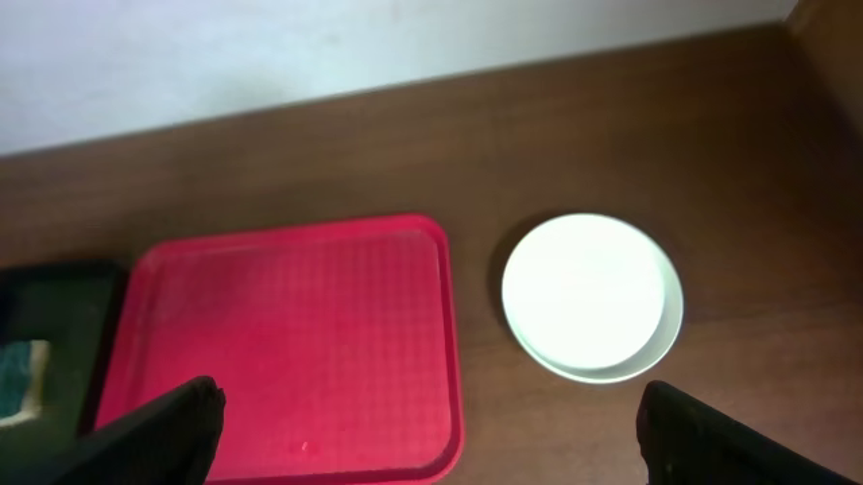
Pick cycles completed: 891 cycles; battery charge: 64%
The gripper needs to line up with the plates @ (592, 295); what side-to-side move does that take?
right 183 millimetres
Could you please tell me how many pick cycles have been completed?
891 pick cycles have been completed.
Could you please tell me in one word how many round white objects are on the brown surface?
One
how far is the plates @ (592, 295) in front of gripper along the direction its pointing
about 352 millimetres
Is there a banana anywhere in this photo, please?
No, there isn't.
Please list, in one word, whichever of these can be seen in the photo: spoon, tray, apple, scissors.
Tray
